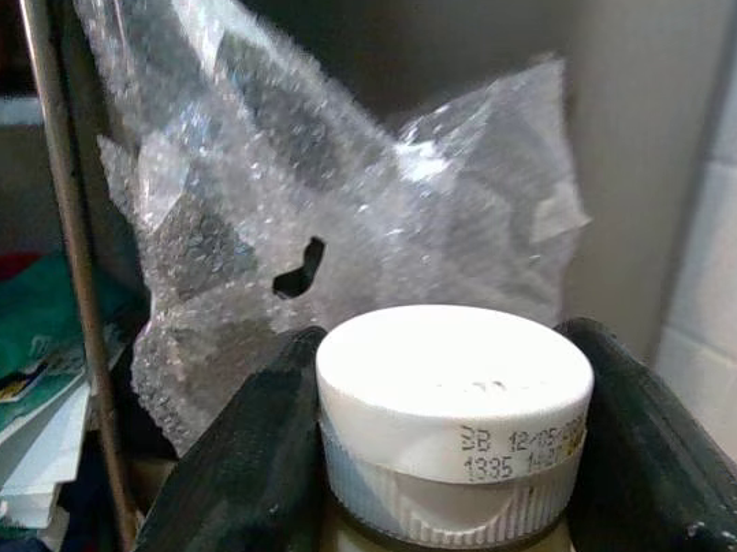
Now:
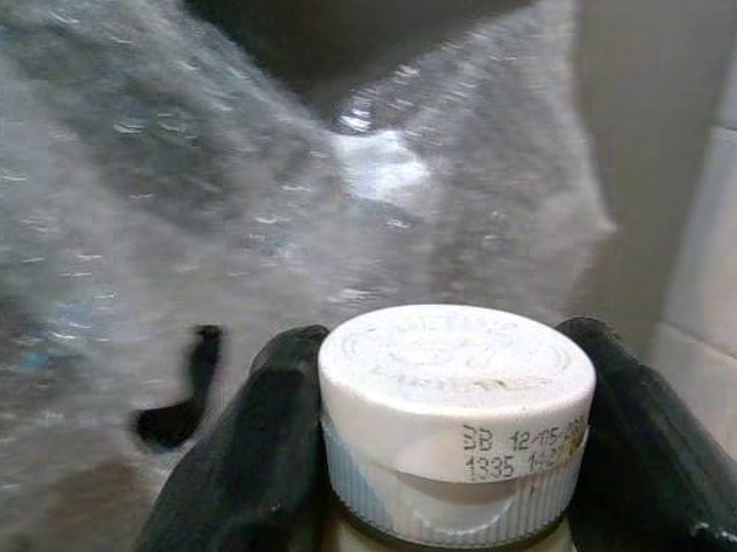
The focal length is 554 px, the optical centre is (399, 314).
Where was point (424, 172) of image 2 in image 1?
[446, 169]
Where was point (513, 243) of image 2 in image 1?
[509, 222]
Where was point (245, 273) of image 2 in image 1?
[339, 213]
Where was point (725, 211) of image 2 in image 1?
[719, 231]
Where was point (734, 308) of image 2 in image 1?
[727, 313]
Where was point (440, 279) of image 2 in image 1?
[454, 234]
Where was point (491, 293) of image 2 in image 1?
[491, 252]
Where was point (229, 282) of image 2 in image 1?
[330, 216]
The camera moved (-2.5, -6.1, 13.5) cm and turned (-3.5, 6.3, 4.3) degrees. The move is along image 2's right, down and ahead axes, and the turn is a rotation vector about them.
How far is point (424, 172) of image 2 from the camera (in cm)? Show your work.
In image 1: (446, 169)
Lens distortion: small
With the camera's turn undone = (446, 169) rotated by (3.5, -6.3, -4.3) degrees = (373, 132)
Parallax in x = 373 - 424 = -51 px
Pixels from centre = 373 - 399 = -26 px
Depth = (focal length · move right - pixels from centre · move ahead) / parallax = (554 · (-2.5) - (-26) · 13.5) / (-51) = (-1385 - (-351)) / (-51) = -1034 / (-51) = 20.3 cm
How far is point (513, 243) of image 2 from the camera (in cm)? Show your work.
In image 1: (509, 222)
Lens distortion: small
With the camera's turn undone = (509, 222) rotated by (3.5, -6.3, -4.3) degrees = (439, 183)
Parallax in x = 439 - 513 = -74 px
Pixels from centre = 439 - 399 = 40 px
Depth = (focal length · move right - pixels from centre · move ahead) / parallax = (554 · (-2.5) - 40 · 13.5) / (-74) = (-1385 - 540) / (-74) = -1925 / (-74) = 26.0 cm
